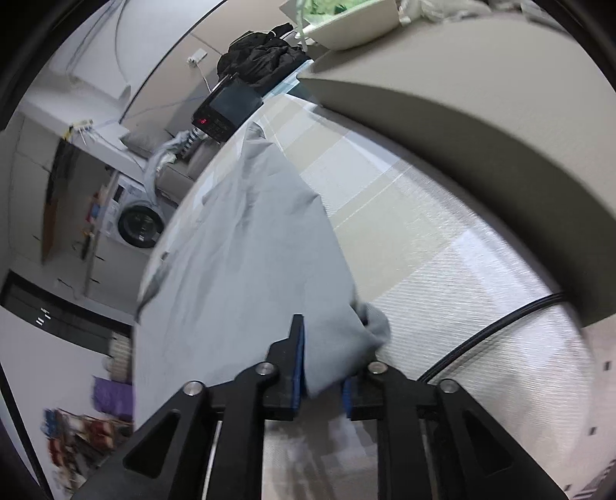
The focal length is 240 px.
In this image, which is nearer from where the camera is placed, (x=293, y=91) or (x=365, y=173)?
(x=365, y=173)

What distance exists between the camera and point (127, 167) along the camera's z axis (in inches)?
55.46

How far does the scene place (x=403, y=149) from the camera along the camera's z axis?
160 mm

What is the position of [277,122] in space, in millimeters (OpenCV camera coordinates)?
(-70, -248, 349)

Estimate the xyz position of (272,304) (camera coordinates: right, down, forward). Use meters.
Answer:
(-0.032, 0.027, 0.162)

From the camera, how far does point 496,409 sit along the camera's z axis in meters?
0.07

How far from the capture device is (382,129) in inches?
6.73

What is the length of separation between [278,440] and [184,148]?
6.554 feet

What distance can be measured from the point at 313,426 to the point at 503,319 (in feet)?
0.39

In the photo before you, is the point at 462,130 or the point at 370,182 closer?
the point at 462,130

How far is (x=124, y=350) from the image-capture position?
1305 millimetres

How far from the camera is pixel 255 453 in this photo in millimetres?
46

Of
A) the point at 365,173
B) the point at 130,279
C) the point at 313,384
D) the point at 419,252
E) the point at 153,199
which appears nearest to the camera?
the point at 313,384

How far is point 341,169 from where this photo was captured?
7.54 inches

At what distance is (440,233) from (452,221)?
1.1cm

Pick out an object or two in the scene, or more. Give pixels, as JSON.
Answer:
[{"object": "black cable", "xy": [493, 327]}]

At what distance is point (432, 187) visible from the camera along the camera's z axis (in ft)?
0.43
